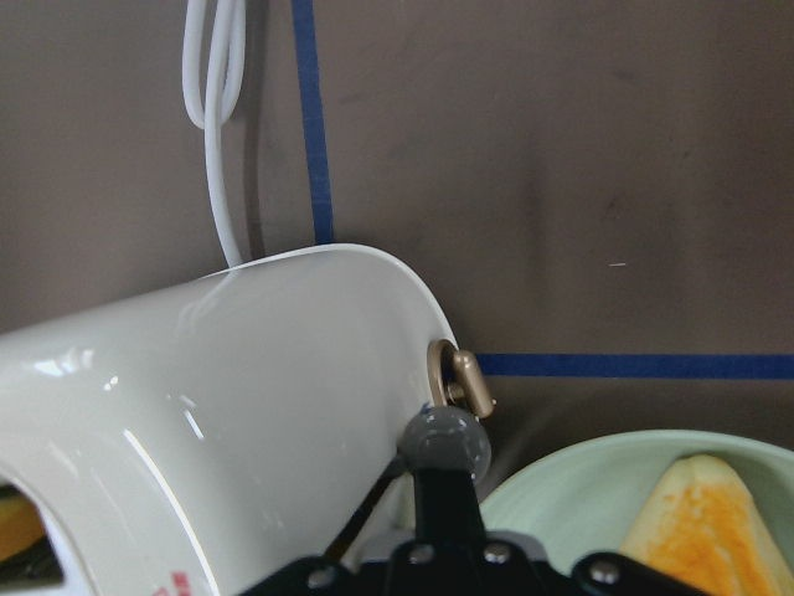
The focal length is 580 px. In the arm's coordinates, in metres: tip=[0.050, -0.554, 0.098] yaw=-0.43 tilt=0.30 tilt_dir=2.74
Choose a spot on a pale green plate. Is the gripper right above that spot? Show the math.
Pale green plate: pixel (577, 499)
Where the gripper would land: (494, 400)
Offset right in the picture ≈ 0.036 m
Offset up in the picture ≈ -0.040 m
Picture right, in the arm's axes = (cos(yaw), sin(yaw)) = (cos(-0.43), sin(-0.43)) = (0.909, -0.417)
Picture up, in the arm's axes = (-sin(yaw), cos(yaw)) = (0.417, 0.909)
Move = offset right · picture right + offset up · picture up = 0.036 · (0.909, -0.417) + (-0.040) · (0.417, 0.909) = (0.016, -0.051) m
Goal = tip + move = (0.050, -0.554) + (0.016, -0.051) = (0.066, -0.605) m
Distance to move = √(0.016² + (-0.051)²) = 0.053 m
Lined up (within 0.02 m)? 0.053 ≥ 0.02, so no
